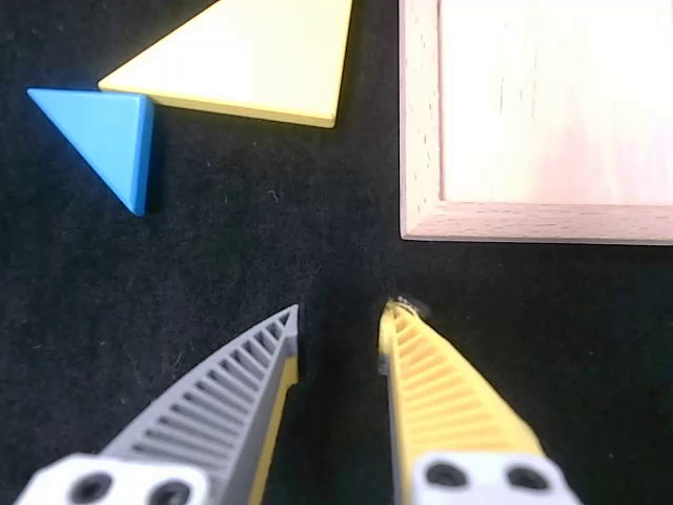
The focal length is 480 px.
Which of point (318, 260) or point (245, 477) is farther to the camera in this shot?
point (318, 260)

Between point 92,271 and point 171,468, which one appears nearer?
point 171,468

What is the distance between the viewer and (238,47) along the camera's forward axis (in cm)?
13.7

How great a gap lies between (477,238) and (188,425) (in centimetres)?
9.2

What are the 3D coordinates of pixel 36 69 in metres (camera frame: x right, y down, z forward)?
(-0.086, -0.053, 0.143)

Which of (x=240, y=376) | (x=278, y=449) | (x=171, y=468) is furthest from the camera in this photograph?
(x=278, y=449)

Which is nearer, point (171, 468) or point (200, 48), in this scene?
point (171, 468)

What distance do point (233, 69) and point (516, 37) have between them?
0.277ft

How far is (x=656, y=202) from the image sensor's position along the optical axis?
0.138m

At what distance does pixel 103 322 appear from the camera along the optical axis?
0.135 metres

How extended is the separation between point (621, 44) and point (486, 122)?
48 millimetres

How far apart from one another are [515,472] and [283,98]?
10.7 centimetres

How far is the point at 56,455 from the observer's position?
130 mm

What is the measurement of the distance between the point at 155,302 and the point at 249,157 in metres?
0.050

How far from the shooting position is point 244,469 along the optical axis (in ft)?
0.259

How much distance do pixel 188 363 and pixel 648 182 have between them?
0.141 meters

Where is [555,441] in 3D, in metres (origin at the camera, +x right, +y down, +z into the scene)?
(0.063, 0.054, 0.132)

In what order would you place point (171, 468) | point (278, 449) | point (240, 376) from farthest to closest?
point (278, 449)
point (240, 376)
point (171, 468)

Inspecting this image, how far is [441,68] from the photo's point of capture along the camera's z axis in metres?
0.141

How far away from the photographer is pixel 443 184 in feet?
0.451

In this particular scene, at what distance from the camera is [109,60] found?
14.4 cm

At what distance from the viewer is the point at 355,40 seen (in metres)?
0.145

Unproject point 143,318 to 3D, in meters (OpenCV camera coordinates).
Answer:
(-0.051, 0.020, 0.135)
